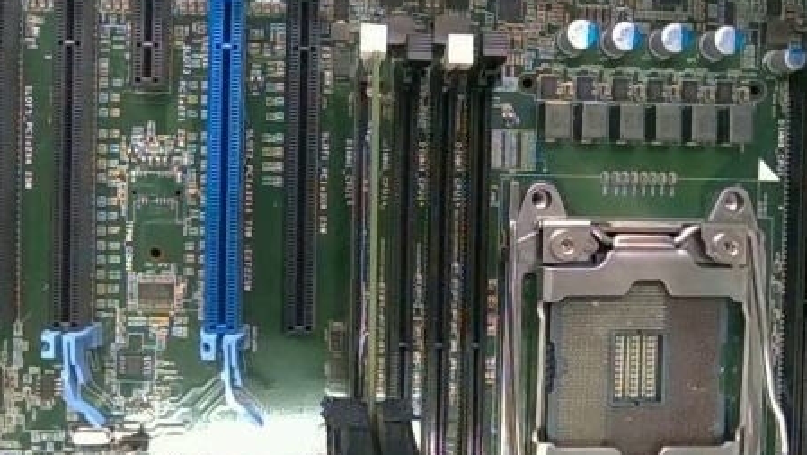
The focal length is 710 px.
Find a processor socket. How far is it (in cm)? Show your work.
Location: (638, 391)
Edge pixels: (500, 356), (771, 364)
Size in pixels = √((771 - 500)² + (364 - 356)²) = 271 px
Physical size ≈ 7.8 cm
Depth = focal length × physical size / size in pixels = 710 × 7.8 / 271 = 20.4 cm
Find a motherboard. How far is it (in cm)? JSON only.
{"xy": [216, 142], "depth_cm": 18.9}
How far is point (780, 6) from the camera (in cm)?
20.1
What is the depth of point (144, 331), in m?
0.195
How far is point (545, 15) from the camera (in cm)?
19.8
